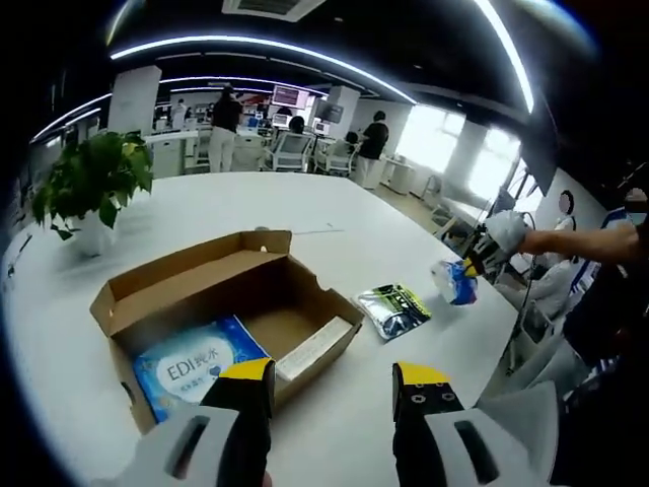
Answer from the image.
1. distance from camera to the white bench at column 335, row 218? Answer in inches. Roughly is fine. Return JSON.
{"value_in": 28}
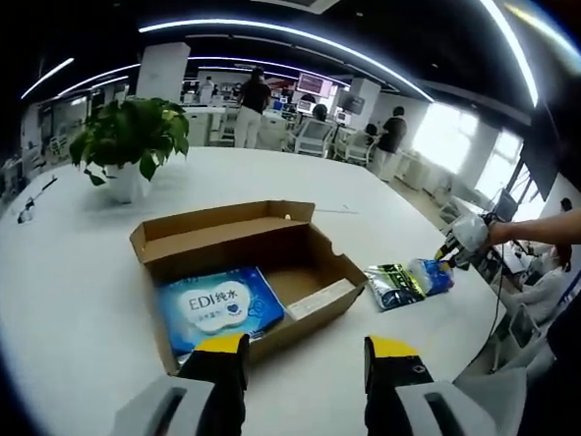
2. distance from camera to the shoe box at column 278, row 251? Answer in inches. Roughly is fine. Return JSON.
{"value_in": 15}
